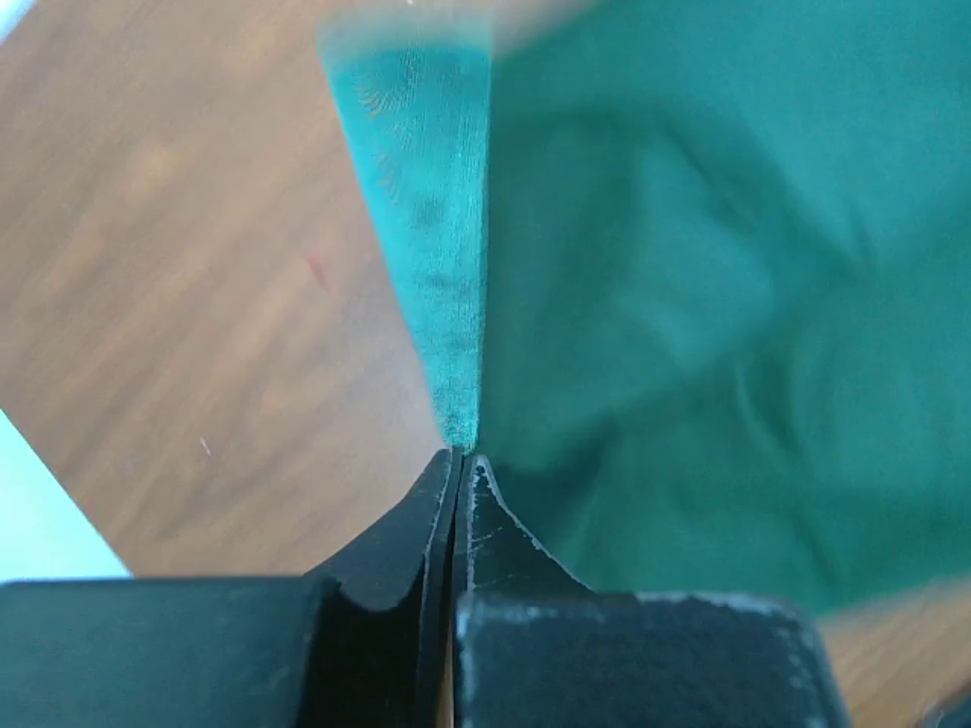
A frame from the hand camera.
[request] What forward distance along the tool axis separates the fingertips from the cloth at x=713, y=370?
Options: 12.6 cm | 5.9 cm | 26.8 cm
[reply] 12.6 cm
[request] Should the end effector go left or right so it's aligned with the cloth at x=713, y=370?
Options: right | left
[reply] right
